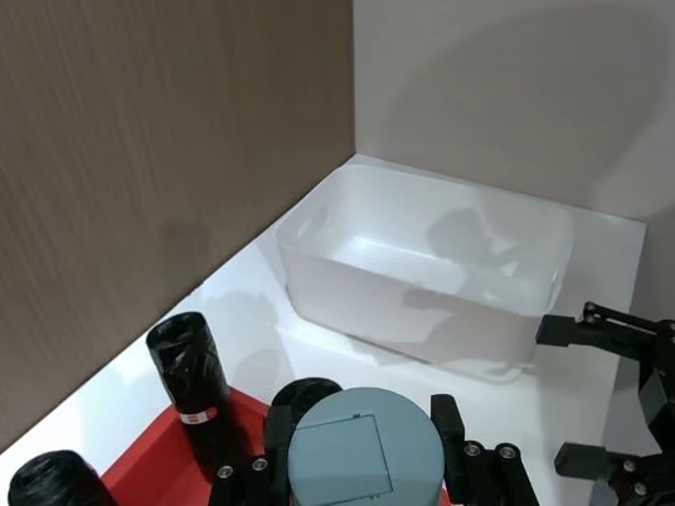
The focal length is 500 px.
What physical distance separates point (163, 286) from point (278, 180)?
244 mm

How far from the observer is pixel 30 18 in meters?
0.391

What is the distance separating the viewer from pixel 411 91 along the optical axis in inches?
31.96

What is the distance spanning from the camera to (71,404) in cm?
52.4

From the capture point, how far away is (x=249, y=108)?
25.50 inches

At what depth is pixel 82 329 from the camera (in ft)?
1.712

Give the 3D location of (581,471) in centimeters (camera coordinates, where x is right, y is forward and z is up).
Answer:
(10.9, 21.9, -9.8)

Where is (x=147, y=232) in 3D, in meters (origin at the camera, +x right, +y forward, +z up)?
(-0.214, 0.562, 0.024)

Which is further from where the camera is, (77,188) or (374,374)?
(374,374)

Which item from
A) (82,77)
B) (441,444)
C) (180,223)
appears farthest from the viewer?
(180,223)

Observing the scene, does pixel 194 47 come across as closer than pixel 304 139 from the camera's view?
Yes

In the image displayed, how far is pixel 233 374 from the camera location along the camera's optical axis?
54.5 centimetres

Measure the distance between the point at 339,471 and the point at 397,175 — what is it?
517 mm

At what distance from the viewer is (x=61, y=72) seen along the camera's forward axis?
16.69 inches

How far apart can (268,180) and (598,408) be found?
0.508 metres

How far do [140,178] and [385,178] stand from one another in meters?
0.300

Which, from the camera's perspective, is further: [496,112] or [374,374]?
[496,112]

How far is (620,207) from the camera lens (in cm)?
74.3

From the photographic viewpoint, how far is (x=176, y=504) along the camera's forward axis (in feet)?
1.408

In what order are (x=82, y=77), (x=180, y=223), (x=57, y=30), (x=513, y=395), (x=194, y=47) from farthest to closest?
(x=180, y=223), (x=194, y=47), (x=513, y=395), (x=82, y=77), (x=57, y=30)

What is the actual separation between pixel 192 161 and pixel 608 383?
0.522 m

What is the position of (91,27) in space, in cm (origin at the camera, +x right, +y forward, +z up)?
(-21.6, 43.5, 19.8)

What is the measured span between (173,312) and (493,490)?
537 mm
